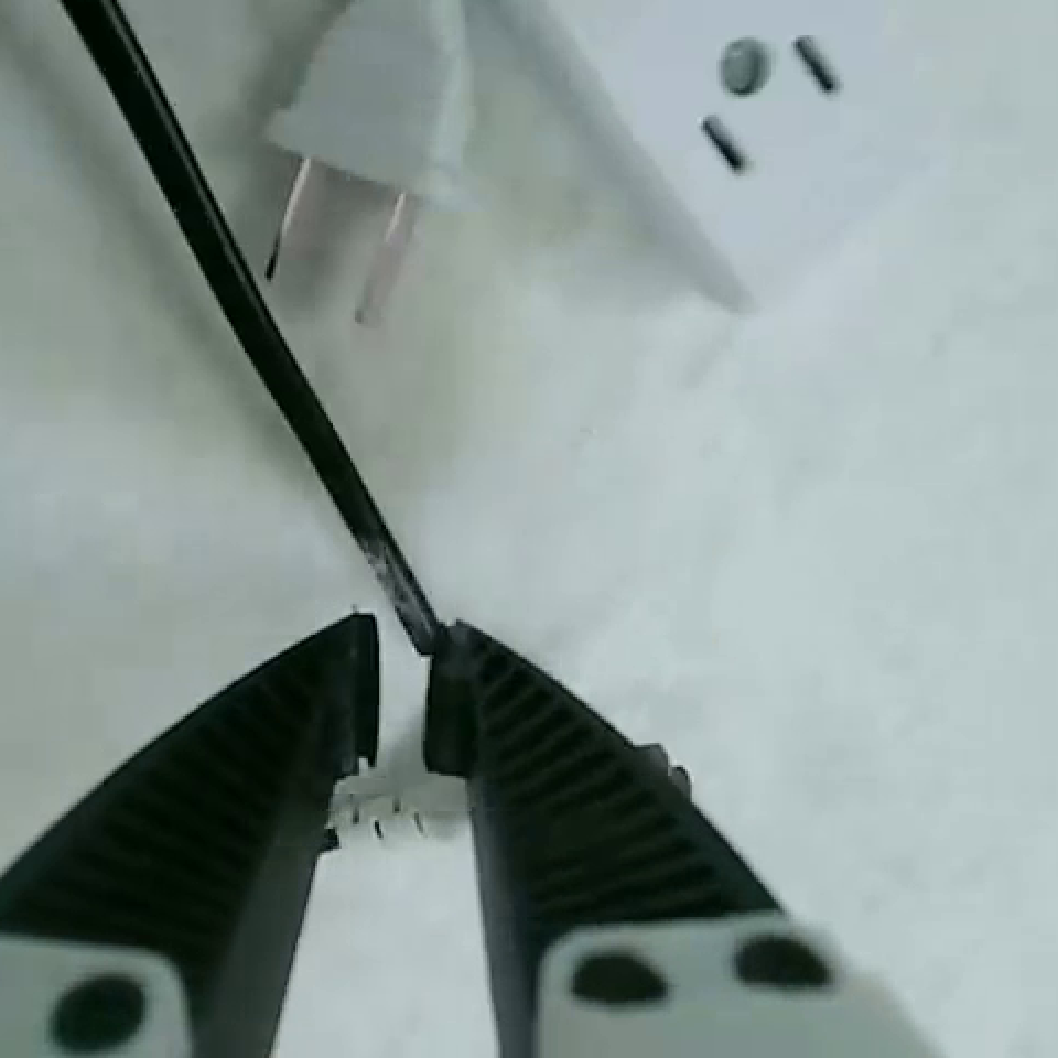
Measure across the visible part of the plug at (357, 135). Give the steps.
True size ≈ 2.2 cm
Endpoints: (297, 97), (454, 195)
Size in pixels = √((454 − 297)² + (195 − 97)²) = 185 px
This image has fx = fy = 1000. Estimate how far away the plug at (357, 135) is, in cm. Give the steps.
Distance from the camera = focal length × true size / size in pixels = 1000 × 2.2 / 185 = 11.9 cm
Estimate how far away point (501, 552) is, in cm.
14.8
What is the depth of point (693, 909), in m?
0.084
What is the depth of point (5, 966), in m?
0.074
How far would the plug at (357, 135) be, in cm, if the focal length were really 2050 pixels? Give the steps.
Distance from the camera = focal length × true size / size in pixels = 2050 × 2.2 / 185 = 24.4 cm
